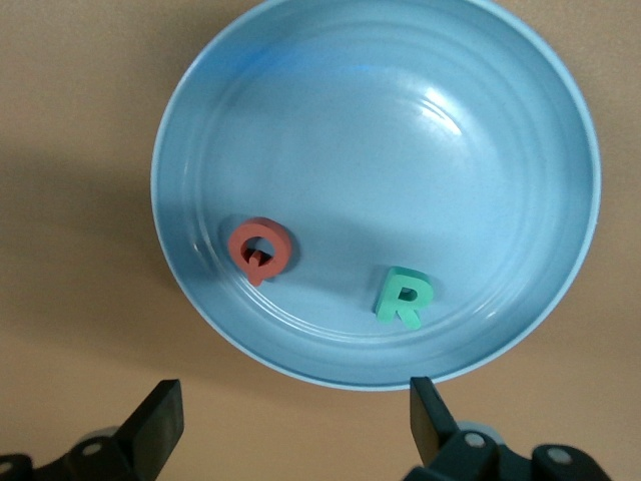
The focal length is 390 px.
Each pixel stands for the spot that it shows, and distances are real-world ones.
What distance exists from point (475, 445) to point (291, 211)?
0.434 feet

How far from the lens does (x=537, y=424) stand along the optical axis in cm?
24.8

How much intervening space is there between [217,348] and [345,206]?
0.13m

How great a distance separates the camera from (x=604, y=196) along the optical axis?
181 mm

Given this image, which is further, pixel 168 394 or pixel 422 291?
pixel 422 291

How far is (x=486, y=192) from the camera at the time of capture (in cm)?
18.3

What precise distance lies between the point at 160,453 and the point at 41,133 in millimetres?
171

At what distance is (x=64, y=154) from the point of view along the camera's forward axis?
20.2cm

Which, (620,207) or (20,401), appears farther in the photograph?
(20,401)

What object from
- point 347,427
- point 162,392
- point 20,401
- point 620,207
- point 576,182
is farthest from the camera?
point 20,401

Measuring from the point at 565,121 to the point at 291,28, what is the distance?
4.50 inches

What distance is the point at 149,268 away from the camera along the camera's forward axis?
9.00 inches

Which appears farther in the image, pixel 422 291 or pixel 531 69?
pixel 422 291

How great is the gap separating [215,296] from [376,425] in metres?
0.15

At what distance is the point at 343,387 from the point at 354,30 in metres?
0.18

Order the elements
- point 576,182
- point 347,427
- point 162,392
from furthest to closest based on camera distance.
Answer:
point 347,427 → point 576,182 → point 162,392

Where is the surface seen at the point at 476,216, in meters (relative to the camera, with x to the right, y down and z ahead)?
(0.075, -0.012, 0.189)

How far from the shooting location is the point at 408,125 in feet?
0.57

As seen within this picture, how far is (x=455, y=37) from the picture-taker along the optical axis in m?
0.15

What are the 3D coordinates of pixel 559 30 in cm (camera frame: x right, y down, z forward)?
(9.5, -8.5, 15.5)

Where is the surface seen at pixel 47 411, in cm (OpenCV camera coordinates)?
(-21.5, 13.2, 30.0)

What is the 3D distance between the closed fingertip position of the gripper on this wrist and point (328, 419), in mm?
124

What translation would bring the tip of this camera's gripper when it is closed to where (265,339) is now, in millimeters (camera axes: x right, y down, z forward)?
(-21, -4, 57)

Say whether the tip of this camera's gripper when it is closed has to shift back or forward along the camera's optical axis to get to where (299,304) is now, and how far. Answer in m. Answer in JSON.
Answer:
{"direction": "forward", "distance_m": 0.058}

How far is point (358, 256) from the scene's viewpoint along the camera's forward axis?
20.5 cm

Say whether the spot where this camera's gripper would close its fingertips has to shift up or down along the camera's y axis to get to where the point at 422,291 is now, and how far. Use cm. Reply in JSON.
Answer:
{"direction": "up", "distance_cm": 3.4}

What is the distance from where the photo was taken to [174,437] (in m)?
0.14
